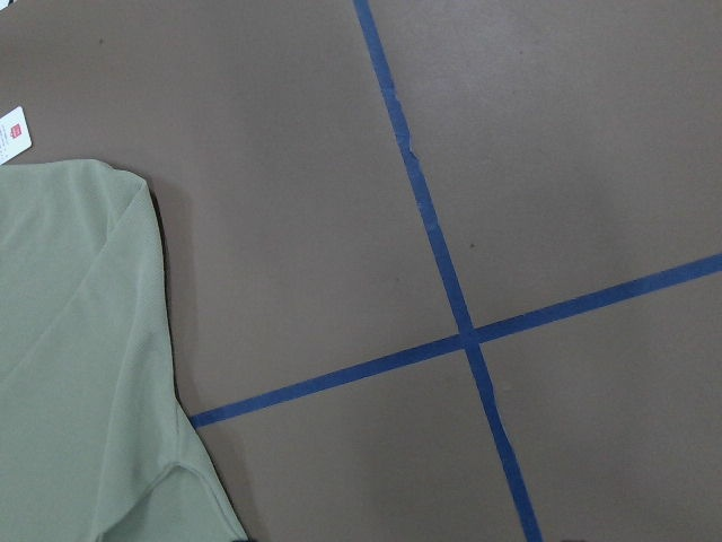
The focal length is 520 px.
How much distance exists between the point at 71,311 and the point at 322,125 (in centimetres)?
25.3

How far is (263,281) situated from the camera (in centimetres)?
38.4

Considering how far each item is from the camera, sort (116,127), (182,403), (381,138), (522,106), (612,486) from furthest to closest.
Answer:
(116,127), (182,403), (381,138), (522,106), (612,486)

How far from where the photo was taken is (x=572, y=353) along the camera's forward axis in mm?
324

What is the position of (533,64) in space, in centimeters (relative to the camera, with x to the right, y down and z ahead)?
(11.2, -13.4, 34.1)

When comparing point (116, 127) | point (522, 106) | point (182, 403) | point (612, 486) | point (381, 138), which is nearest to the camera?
point (612, 486)

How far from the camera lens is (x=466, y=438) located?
0.34 meters

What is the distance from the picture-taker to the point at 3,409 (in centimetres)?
43.6

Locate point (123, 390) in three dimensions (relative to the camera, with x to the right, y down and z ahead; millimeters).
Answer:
(-180, 91, 393)

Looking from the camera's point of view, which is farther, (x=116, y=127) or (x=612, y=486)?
(x=116, y=127)

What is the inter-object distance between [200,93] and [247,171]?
78 millimetres

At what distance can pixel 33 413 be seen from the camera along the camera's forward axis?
428 mm

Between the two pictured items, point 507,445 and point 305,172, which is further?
point 305,172

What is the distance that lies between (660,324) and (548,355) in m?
0.07

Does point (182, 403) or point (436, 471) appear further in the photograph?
point (182, 403)

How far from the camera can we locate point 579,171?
32.9 cm

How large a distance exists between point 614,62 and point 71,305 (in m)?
0.44

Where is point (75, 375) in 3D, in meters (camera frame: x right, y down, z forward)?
(-0.231, 0.085, 0.418)

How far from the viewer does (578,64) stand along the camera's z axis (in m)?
0.33

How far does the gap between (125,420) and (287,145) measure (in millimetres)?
240

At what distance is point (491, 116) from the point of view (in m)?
0.35

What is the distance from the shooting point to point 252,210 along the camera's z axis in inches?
15.38

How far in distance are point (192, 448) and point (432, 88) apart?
307mm
